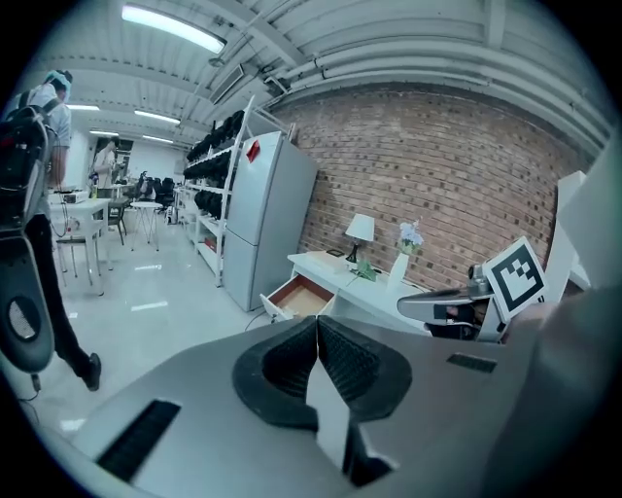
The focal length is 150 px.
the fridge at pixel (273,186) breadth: 72.5 cm.
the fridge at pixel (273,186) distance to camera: 102.2 cm.
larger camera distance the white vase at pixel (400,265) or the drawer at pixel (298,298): The drawer.
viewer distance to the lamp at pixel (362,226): 101.9 cm.
